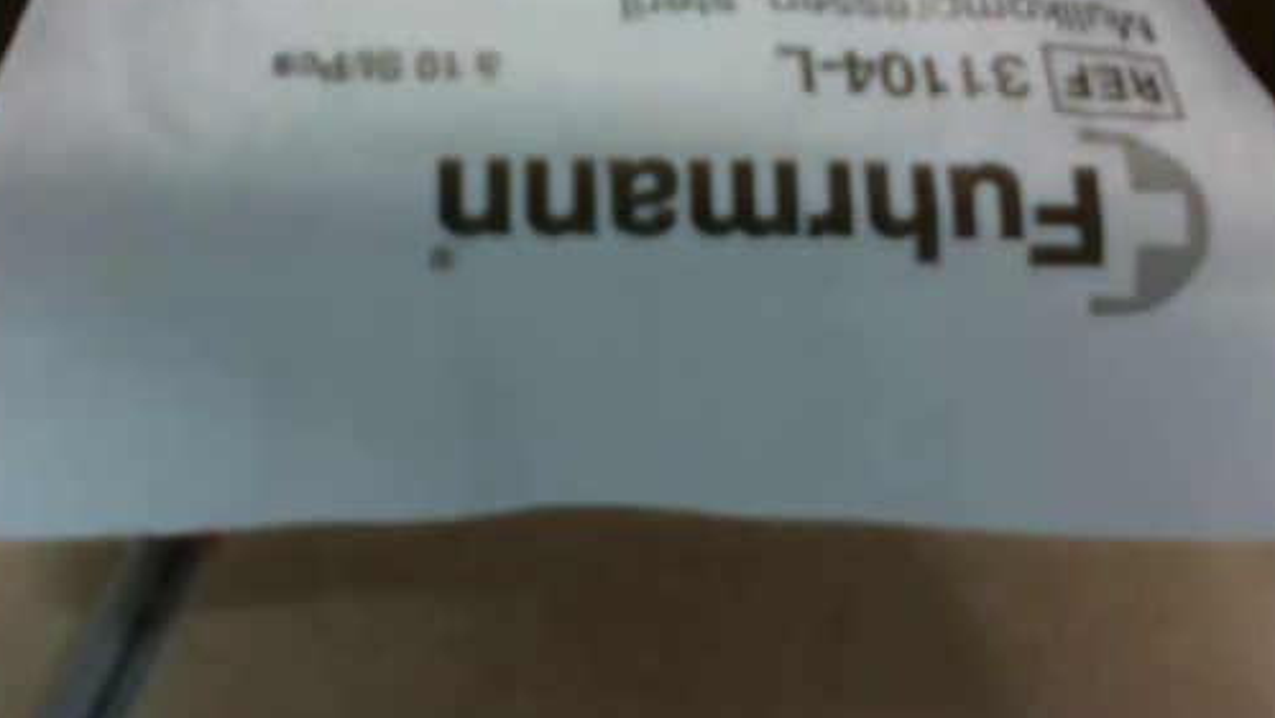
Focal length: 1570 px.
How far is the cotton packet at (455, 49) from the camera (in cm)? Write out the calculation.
True span ≈ 7.0 cm
Edge pixels: (11, 49), (1232, 49)
Apparent span = 1232 - 11 = 1221 px
Depth = focal length × true span / apparent span = 1570 × 7.0 / 1221 = 9.0 cm
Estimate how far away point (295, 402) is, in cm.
8.2
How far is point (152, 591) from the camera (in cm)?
9.4
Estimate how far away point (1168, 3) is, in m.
0.095
